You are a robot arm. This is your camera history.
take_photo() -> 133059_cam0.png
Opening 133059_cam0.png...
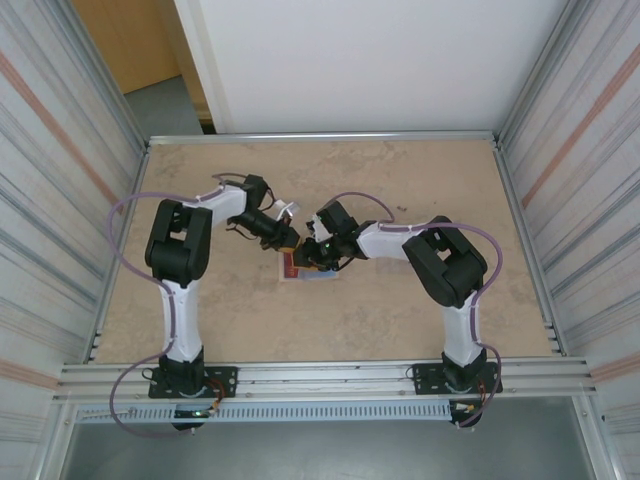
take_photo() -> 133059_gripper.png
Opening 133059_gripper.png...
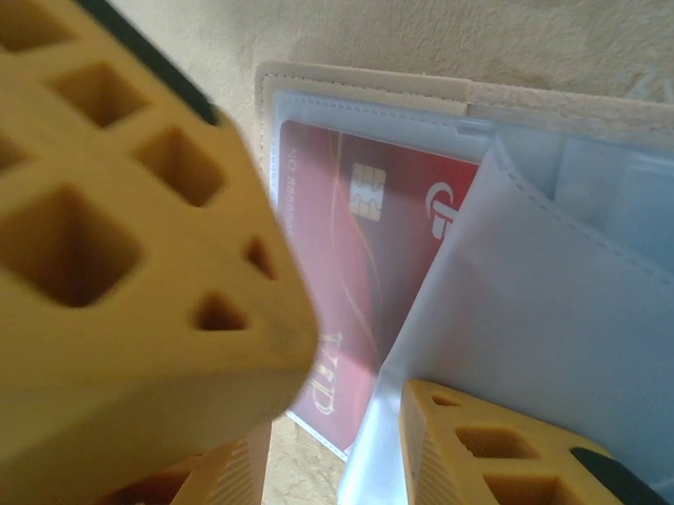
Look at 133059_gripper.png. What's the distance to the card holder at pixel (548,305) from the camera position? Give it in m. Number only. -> 0.066
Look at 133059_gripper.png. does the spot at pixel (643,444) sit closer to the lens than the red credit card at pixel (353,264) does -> Yes
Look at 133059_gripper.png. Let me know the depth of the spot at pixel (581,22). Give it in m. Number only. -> 0.061
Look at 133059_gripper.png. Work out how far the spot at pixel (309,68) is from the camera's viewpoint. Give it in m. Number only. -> 0.104
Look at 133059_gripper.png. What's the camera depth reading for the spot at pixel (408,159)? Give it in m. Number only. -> 0.084
